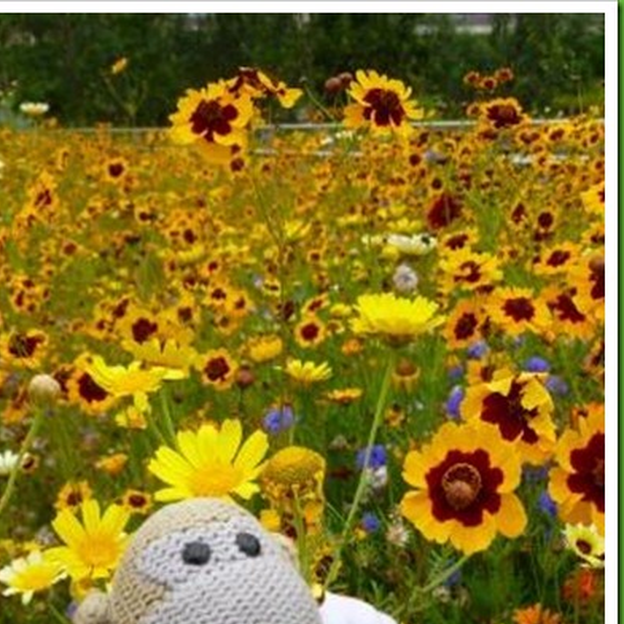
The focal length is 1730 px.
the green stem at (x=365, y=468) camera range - 65.7 centimetres.
